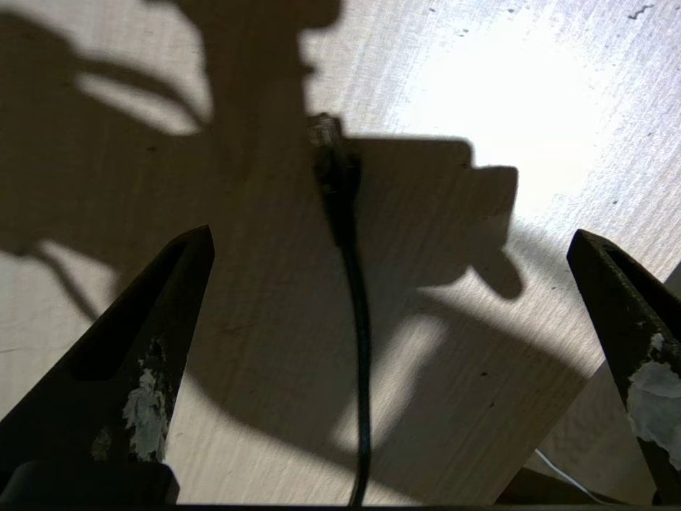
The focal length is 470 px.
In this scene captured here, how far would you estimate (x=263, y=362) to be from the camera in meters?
0.22

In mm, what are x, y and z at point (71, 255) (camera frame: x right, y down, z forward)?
(-115, 0, 202)

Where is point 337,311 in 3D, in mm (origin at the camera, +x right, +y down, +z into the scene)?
(-1, 24, 201)

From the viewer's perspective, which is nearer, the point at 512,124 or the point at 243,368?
the point at 512,124

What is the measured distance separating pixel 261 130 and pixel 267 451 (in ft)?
0.52

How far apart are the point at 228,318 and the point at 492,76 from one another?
142mm

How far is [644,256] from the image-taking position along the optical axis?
0.565 feet

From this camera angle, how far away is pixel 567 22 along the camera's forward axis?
148 millimetres

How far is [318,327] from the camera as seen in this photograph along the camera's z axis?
20.6cm

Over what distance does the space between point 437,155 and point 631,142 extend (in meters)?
0.07

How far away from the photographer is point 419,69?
15.5cm

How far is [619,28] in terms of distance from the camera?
14.7 centimetres

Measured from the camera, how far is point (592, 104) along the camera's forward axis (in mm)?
154

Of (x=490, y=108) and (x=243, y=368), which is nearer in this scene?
(x=490, y=108)

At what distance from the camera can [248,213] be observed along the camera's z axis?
0.608 ft

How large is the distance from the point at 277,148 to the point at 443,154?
0.196ft

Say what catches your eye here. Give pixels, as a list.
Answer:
- ethernet cable [356,300]
